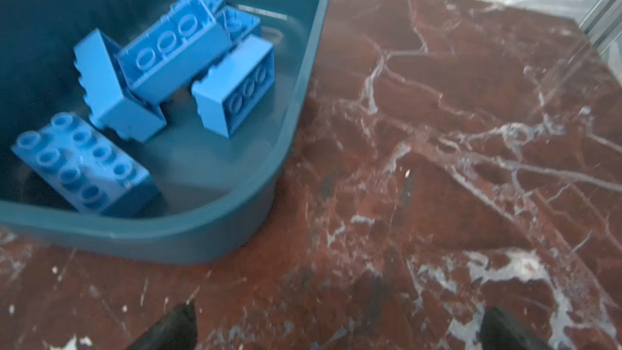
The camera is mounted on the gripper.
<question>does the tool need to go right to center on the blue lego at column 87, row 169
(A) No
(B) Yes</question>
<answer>(A) No</answer>
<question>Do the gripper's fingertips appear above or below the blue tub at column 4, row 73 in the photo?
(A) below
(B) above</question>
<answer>(A) below</answer>
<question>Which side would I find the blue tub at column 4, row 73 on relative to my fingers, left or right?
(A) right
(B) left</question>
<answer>(B) left</answer>
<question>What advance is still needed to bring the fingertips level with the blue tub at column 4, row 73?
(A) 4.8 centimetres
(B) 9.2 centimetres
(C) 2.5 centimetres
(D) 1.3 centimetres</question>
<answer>(B) 9.2 centimetres</answer>
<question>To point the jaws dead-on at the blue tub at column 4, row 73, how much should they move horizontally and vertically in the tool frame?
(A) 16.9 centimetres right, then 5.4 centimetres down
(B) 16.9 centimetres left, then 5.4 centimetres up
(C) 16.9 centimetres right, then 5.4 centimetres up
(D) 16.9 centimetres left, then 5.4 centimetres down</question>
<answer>(B) 16.9 centimetres left, then 5.4 centimetres up</answer>
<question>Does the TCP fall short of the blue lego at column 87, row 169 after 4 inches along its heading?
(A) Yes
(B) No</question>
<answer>(B) No</answer>
